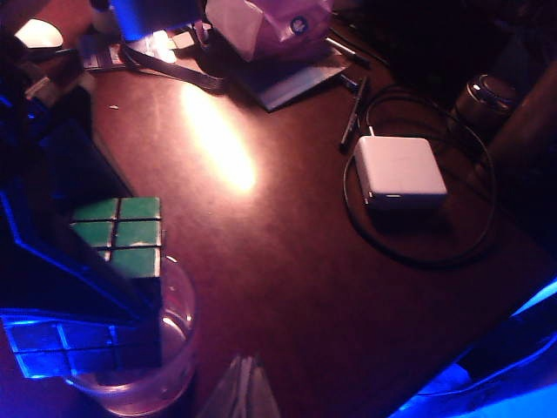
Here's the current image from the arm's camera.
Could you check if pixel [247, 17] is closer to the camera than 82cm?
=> Yep
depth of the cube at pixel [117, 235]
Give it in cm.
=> The cube at pixel [117, 235] sits about 18.1cm away.
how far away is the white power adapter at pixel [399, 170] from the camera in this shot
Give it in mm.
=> I'd estimate 402mm.
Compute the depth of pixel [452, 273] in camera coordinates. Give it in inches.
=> Depth: 14.7in.
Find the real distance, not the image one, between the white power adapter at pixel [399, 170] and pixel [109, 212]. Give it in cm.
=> ~29.2cm
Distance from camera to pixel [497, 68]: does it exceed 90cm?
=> Nope
